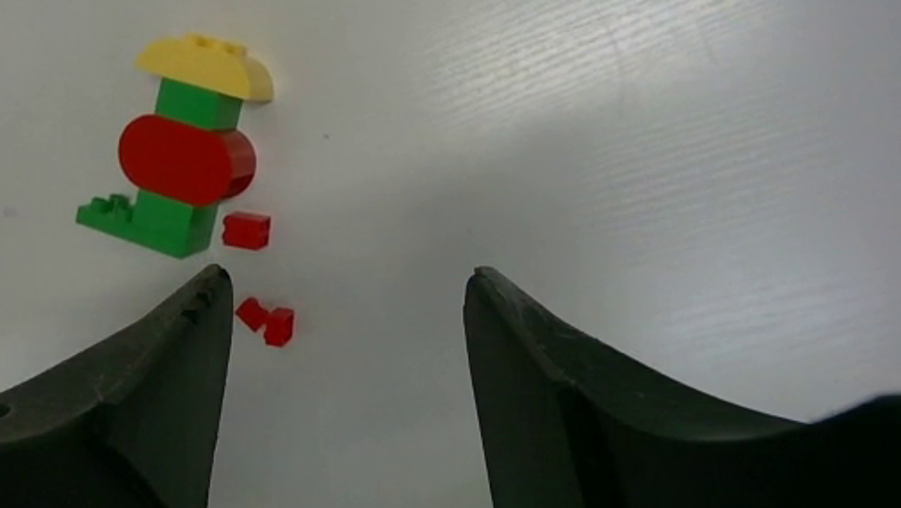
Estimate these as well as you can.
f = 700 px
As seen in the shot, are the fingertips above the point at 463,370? Yes.
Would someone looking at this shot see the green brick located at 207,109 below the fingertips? No.
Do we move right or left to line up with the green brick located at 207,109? Left.
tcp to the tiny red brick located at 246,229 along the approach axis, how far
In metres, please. 0.130 meters.
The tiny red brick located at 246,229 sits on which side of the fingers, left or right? Left.
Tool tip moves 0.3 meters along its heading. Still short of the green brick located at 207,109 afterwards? No.
